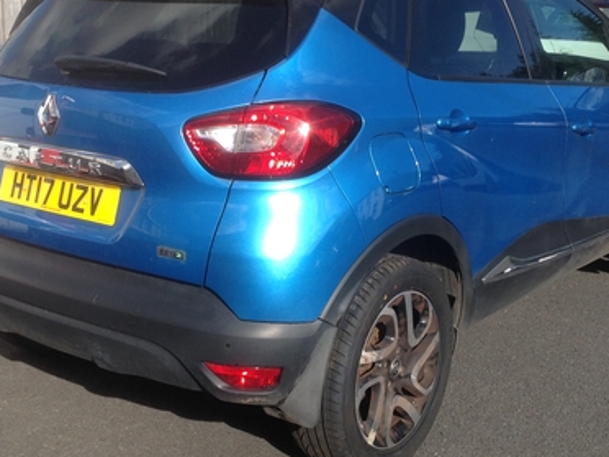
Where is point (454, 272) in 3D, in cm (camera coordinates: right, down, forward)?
(58, 17, 389)

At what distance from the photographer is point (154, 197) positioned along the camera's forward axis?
3.15 m

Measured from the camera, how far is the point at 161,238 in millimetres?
3127

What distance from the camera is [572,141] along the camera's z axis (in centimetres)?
448

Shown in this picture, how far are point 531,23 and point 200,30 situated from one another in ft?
5.75

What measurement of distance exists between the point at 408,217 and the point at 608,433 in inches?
51.1

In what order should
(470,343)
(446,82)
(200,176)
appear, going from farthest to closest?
(470,343) → (446,82) → (200,176)

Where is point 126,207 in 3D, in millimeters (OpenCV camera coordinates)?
(-564, -68, 3216)

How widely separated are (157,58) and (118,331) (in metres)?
0.90

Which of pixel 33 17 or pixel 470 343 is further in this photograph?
pixel 470 343

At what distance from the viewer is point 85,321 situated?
130 inches

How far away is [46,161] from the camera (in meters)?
3.40

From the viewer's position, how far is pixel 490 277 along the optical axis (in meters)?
4.03

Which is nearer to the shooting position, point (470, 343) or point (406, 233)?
point (406, 233)

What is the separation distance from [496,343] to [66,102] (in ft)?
8.26

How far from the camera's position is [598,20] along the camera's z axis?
513 cm

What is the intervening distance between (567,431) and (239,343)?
1.57 m

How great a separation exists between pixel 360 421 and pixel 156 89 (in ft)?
4.33

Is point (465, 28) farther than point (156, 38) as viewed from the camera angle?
Yes

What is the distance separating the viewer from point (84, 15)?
3696 mm

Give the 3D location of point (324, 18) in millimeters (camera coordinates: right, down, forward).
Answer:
(68, -694, 3326)

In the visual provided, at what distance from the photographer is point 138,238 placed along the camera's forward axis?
3173mm

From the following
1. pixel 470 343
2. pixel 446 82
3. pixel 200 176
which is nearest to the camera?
pixel 200 176
